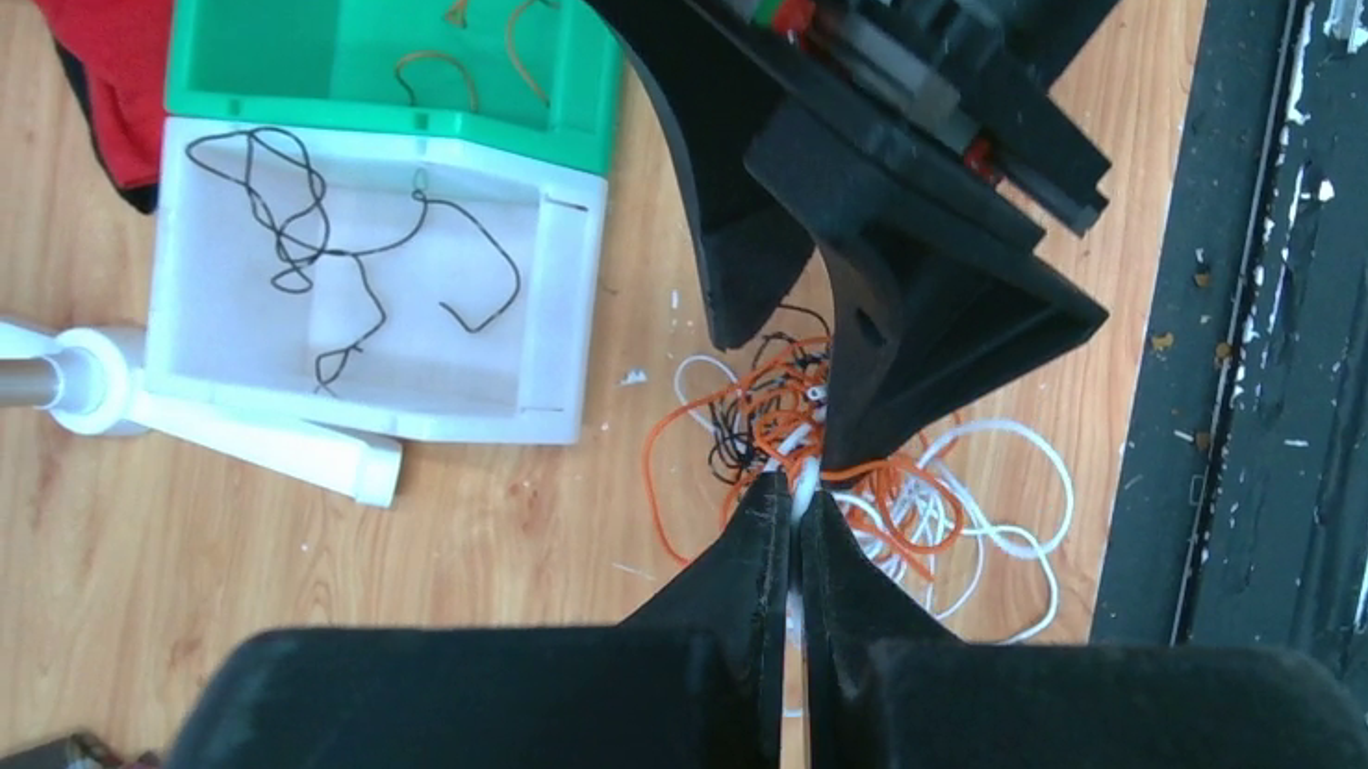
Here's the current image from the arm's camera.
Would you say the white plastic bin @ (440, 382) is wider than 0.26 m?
No
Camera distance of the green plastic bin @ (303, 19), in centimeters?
About 38.4 cm
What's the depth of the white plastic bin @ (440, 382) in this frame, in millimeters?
About 401 mm
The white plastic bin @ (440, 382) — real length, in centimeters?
About 18.7 cm
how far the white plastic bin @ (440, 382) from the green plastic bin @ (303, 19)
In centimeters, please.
About 18.7 cm
